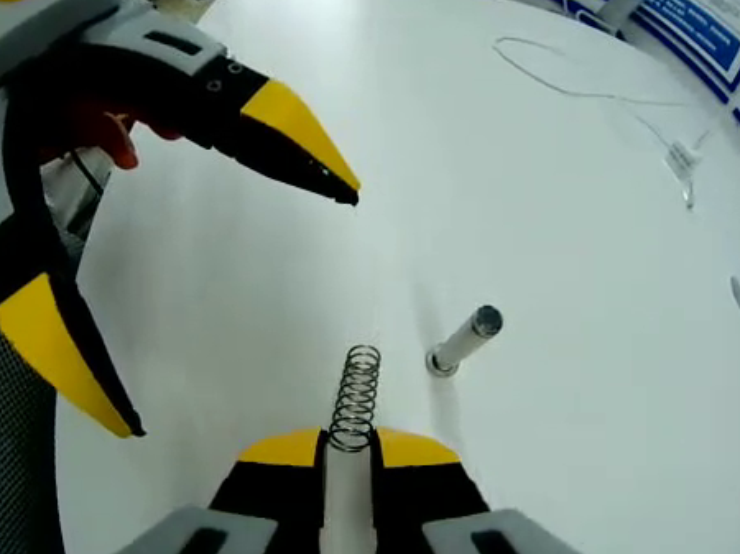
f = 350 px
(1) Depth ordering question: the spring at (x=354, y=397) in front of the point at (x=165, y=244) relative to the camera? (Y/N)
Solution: Y
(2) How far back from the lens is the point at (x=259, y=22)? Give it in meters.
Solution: Depth: 0.345m.
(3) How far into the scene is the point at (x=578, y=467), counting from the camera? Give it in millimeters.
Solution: That's 144mm.
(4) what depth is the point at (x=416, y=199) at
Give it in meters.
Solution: Depth: 0.215m.
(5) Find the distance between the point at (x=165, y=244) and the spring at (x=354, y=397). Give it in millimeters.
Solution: I get 142mm.
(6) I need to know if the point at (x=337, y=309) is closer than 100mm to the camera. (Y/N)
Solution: N
